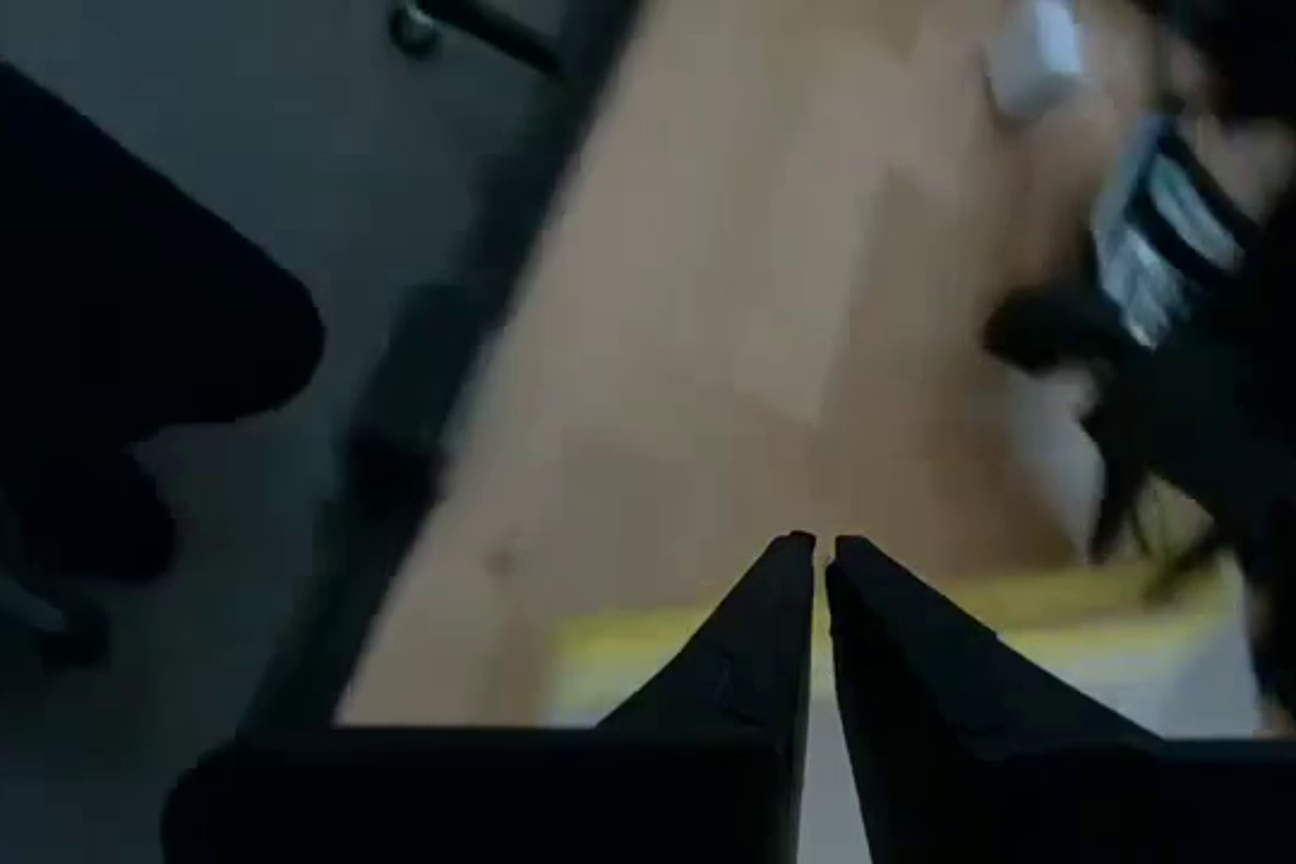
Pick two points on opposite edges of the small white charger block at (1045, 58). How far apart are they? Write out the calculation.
True size ≈ 4.5 cm
Endpoints: (984, 66), (1081, 54)
Size in the image = √((1081 - 984)² + (66 - 54)²) = 98 px
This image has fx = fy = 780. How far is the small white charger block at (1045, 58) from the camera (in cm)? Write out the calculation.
Distance = focal length · true size / size in the image = 780 · 4.5 / 98 = 35.8 cm
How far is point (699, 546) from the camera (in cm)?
26.3
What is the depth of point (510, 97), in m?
0.276
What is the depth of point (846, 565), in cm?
9.2
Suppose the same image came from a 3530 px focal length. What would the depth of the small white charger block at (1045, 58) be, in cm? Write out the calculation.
Distance = focal length · true size / size in the image = 3530 · 4.5 / 98 = 162.1 cm
